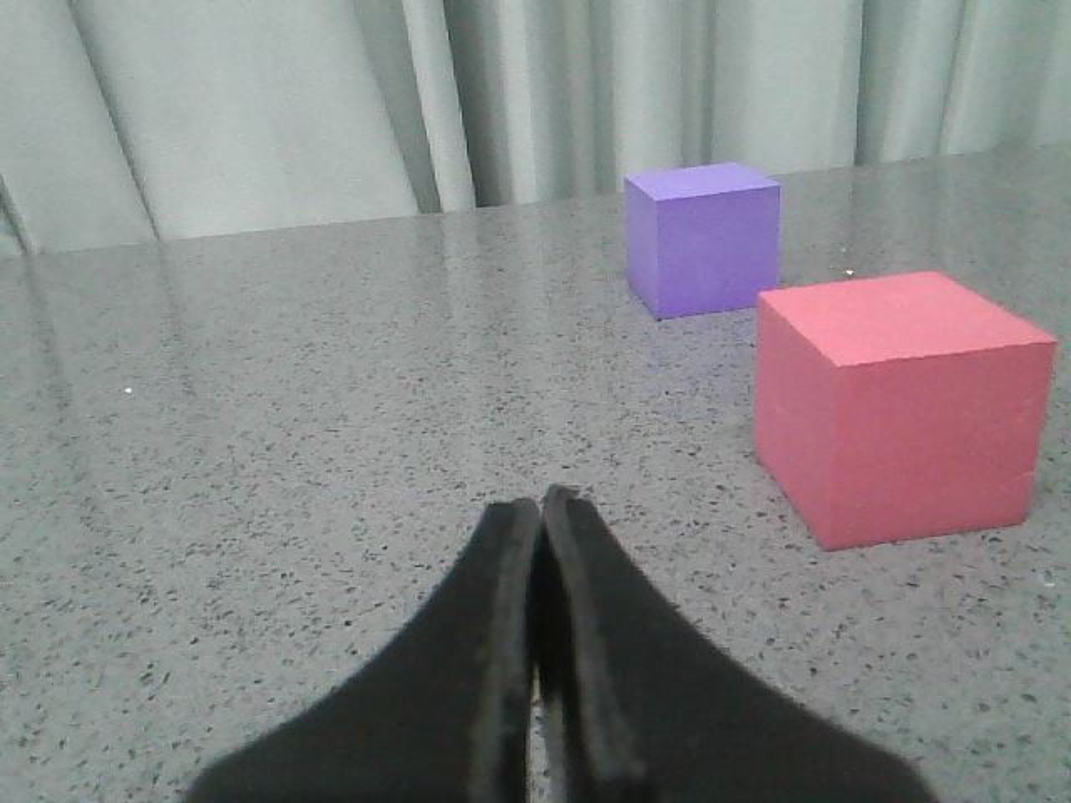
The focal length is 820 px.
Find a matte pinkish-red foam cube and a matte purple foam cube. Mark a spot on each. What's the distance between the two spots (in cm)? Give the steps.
Matte pinkish-red foam cube: at (902, 407), depth ~ 21.8 cm
Matte purple foam cube: at (703, 240), depth ~ 38.7 cm
Difference across the image ~ 7.2 cm
Depth difference = 38.7 - 21.8 = 16.9 cm
Straight-line distance = sqrt(difference across the image**2 + depth difference**2) = sqrt(7.2**2 + 16.9**2) = 18.4 cm
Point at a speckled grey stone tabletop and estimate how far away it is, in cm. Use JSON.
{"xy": [303, 420], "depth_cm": 33.6}
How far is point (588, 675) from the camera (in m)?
0.074
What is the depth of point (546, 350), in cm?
38.1
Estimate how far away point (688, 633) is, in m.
0.080
